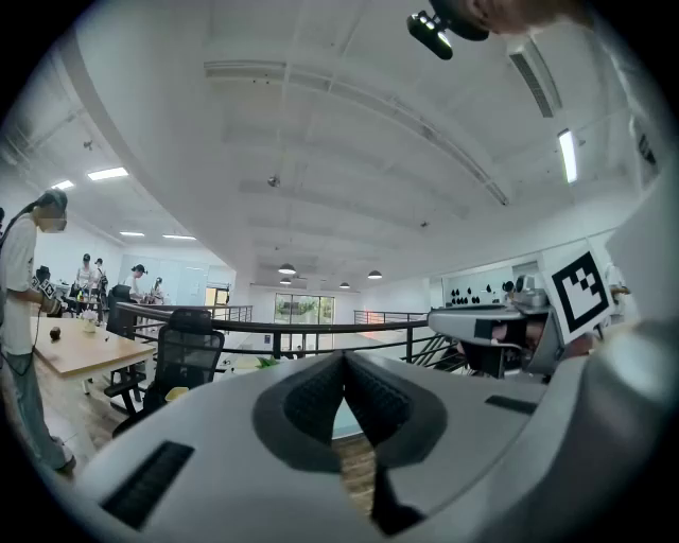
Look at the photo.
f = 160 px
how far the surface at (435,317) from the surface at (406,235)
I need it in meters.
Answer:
5.49 metres
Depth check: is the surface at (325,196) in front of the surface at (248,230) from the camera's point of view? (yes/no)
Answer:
Yes
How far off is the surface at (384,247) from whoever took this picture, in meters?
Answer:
5.81 metres
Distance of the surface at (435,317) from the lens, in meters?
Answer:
0.14 metres
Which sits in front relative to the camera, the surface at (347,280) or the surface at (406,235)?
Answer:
The surface at (406,235)
